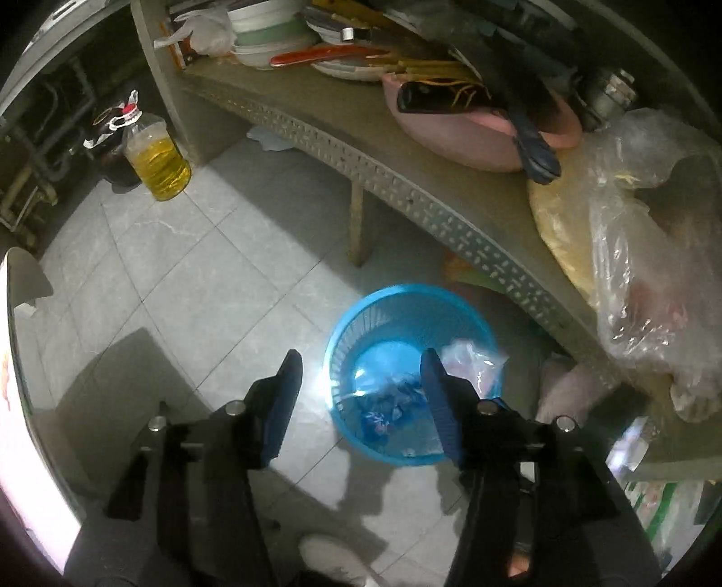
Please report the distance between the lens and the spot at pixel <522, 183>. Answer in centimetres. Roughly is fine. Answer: 28
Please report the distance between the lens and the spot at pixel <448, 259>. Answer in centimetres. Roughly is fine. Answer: 53
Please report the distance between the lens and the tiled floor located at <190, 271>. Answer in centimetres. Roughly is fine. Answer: 61
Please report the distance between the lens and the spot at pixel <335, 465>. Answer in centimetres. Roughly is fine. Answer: 48
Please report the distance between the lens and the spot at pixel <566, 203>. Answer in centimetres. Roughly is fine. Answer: 22
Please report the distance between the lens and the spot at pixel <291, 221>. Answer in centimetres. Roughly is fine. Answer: 68
